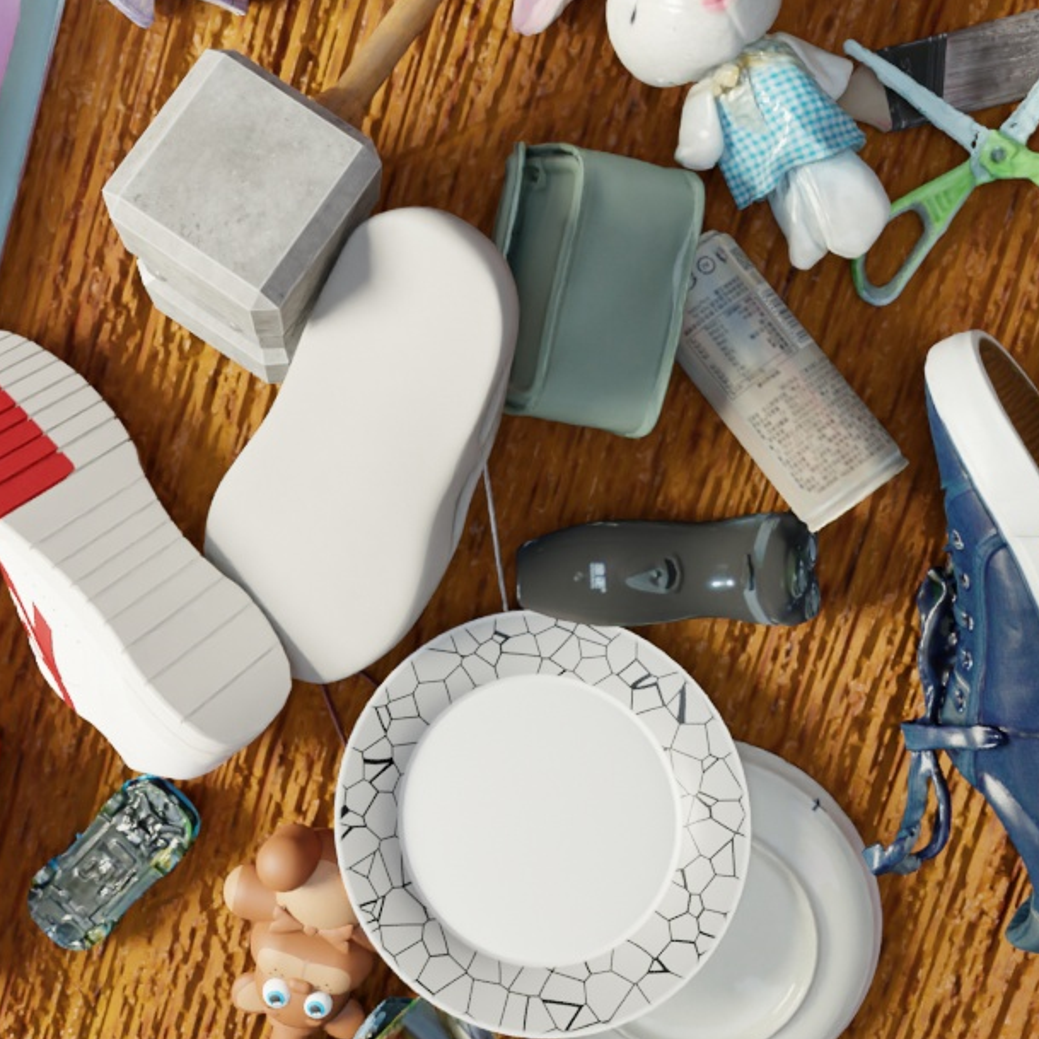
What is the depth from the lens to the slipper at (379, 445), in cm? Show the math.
Edges: (490, 238), (280, 643)
Real size across the line of sight ≈ 20.4 cm
Apparent size = √((490 - 280)² + (643 - 238)²) = 456 px
Focal length ≈ 1570 px
Distance = focal length × real size / apparent size = 1570 × 20.4 / 456 = 70.2 cm
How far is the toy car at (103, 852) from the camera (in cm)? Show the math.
Edges: (182, 792), (43, 933)
Real size across the line of sight ≈ 10.0 cm
Apparent size = √((182 - 43)² + (933 - 792)²) = 198 px
Distance = focal length × real size / apparent size = 1570 × 10.0 / 198 = 79.3 cm
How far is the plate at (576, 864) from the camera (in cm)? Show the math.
Edges: (541, 613), (541, 1038)
Real size across the line of sight ≈ 19.6 cm
Apparent size = 1038 - 613 = 425 px
Distance = focal length × real size / apparent size = 1570 × 19.6 / 425 = 72.4 cm
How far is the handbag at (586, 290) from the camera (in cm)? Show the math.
Edges: (599, 152), (599, 430)
Real size across the line of sight ≈ 12.4 cm
Apparent size = 430 - 152 = 278 px
Distance = focal length × real size / apparent size = 1570 × 12.4 / 278 = 70.0 cm
